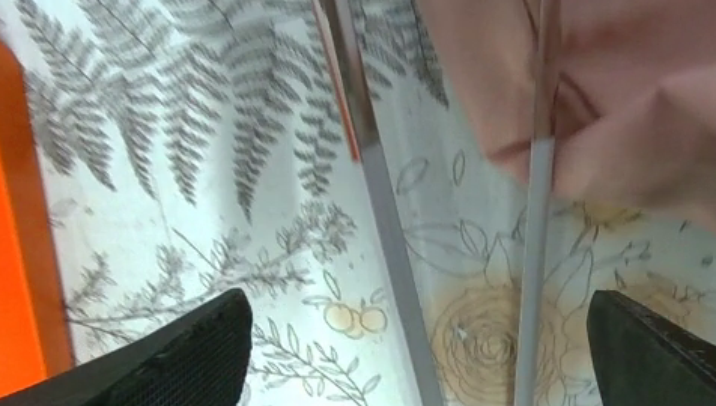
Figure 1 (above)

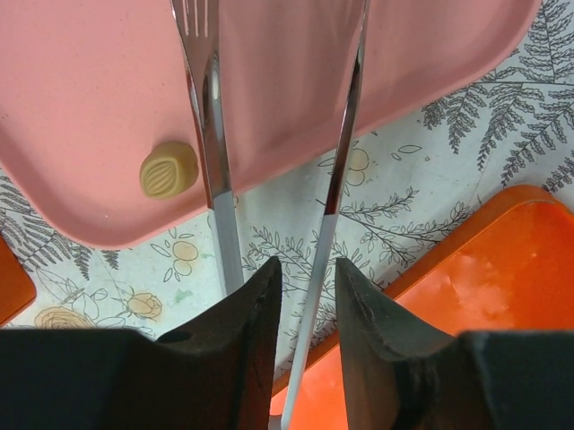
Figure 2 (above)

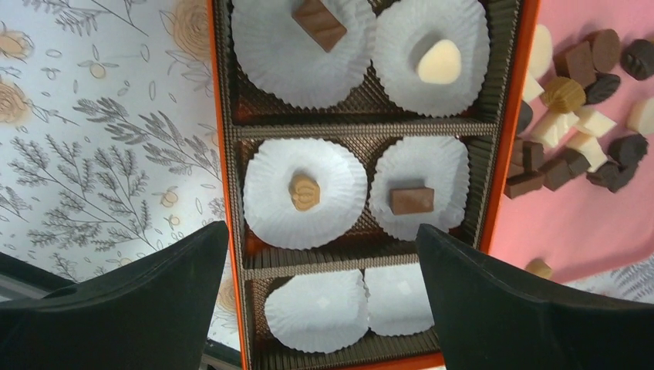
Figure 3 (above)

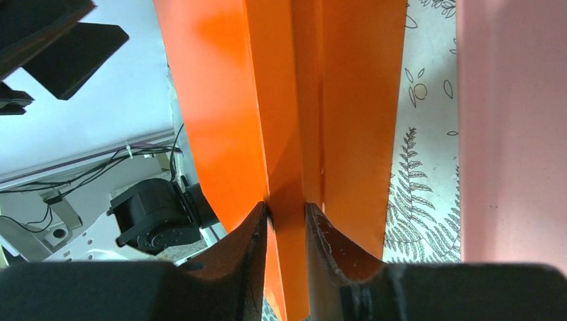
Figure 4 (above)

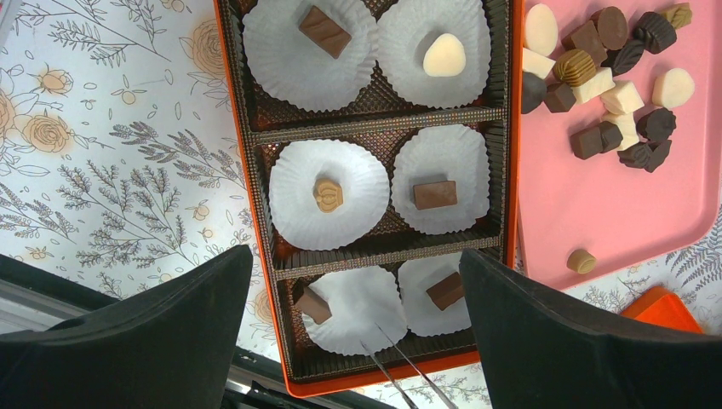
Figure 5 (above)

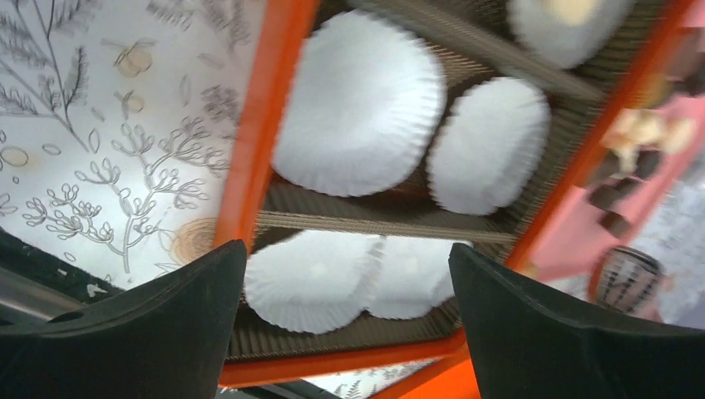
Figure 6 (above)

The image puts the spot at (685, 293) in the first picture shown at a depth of 17.3 cm.
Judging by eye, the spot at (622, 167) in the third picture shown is 31.8 cm from the camera.
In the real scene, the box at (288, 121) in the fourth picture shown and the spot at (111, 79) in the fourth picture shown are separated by 56.1 cm, point to point.
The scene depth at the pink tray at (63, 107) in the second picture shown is 17.2 cm.
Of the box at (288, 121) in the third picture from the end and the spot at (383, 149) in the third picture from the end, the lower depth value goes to the box at (288, 121) in the third picture from the end.
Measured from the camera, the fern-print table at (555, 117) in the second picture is 14.3 cm away.
